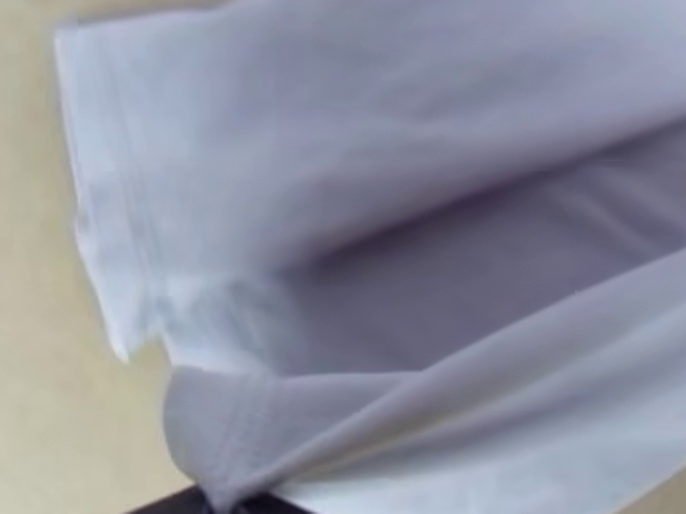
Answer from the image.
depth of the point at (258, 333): 0.215 m
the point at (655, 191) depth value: 0.267 m
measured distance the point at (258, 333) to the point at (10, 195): 0.099 m
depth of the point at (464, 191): 0.246 m
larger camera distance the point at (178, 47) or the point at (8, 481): the point at (178, 47)
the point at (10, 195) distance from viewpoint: 0.213 m
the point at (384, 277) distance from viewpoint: 0.231 m
